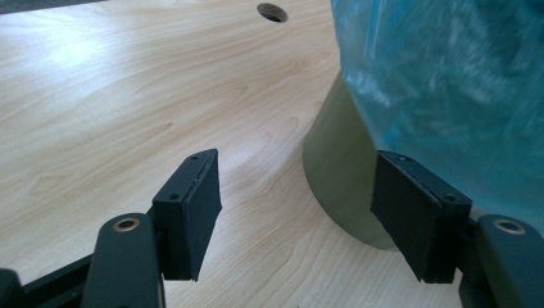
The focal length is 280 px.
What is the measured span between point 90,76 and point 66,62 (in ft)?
0.089

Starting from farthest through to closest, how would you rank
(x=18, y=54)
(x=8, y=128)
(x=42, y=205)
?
(x=18, y=54)
(x=8, y=128)
(x=42, y=205)

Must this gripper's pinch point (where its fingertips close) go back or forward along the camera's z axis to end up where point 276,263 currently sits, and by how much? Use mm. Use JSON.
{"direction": "forward", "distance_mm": 101}

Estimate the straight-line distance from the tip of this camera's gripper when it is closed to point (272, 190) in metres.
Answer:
0.138

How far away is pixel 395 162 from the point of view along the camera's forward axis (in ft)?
0.296

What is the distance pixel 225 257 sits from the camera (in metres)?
0.206

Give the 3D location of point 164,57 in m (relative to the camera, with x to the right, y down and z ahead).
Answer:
(-0.115, -0.104, 0.298)

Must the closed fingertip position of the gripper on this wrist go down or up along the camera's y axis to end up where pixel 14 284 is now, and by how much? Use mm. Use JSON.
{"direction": "down", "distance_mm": 17}

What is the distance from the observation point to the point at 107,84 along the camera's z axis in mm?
257

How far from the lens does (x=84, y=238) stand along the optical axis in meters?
0.184

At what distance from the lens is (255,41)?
364 millimetres

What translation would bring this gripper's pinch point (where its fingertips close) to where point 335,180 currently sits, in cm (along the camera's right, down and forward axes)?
(4.3, 1.4, 11.8)

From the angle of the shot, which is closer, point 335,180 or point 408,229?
point 408,229

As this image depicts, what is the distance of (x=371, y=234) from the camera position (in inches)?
9.28

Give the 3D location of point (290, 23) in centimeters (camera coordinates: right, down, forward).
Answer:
(2.8, -19.6, 41.6)

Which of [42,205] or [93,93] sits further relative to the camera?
[93,93]

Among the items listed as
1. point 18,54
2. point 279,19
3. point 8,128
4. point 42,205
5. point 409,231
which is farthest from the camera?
point 279,19

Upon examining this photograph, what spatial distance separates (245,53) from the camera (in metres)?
0.344

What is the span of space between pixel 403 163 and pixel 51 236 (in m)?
0.212

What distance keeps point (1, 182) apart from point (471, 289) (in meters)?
0.261

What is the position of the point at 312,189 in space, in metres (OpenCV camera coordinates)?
(0.037, 0.033, 0.260)

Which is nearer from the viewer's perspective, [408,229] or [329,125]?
[408,229]

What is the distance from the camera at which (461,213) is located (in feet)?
0.223

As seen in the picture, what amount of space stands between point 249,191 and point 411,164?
0.168 m

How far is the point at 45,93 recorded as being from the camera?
233 millimetres

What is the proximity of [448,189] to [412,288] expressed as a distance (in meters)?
0.210

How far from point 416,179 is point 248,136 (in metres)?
0.205
